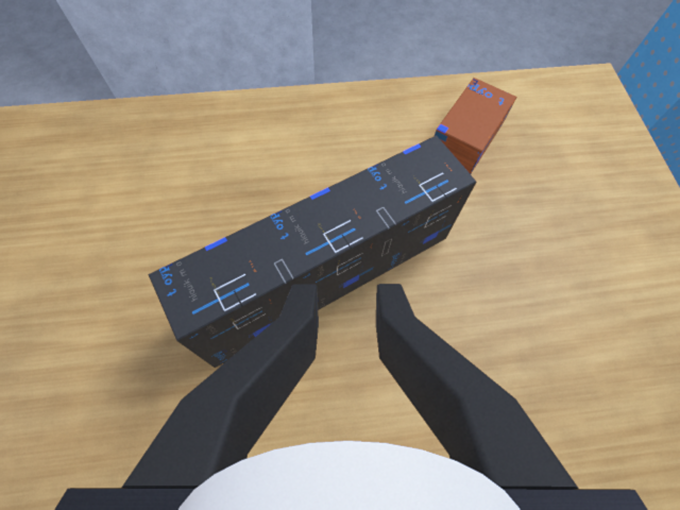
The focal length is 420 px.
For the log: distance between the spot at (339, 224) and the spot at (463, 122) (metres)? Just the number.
0.203
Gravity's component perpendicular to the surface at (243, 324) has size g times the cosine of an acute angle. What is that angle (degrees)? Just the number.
90
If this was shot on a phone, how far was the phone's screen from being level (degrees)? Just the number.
25
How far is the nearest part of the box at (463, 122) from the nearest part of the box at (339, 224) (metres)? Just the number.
0.059
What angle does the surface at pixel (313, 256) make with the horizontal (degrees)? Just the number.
0
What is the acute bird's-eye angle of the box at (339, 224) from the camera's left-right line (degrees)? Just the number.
31
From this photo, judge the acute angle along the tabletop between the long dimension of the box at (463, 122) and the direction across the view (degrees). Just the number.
57
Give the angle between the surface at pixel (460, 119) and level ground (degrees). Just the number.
0
